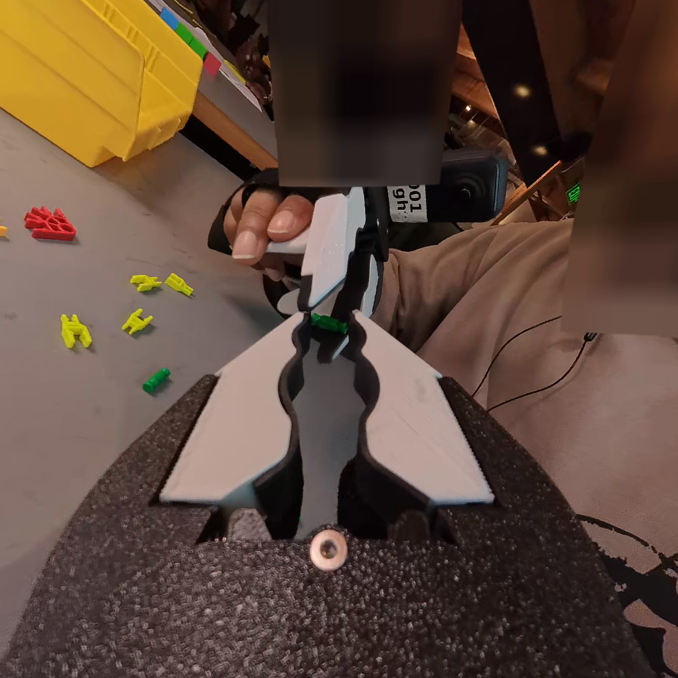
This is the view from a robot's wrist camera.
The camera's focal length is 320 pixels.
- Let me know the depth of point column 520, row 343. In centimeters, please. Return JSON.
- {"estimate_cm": 32.2}
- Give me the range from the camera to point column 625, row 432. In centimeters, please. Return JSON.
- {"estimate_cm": 25.0}
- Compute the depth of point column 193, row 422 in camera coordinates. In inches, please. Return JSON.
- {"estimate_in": 3.1}
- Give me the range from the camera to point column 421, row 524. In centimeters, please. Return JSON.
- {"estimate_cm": 5.8}
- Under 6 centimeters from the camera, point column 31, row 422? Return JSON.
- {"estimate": false}
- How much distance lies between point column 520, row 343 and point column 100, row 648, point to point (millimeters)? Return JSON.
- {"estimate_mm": 355}
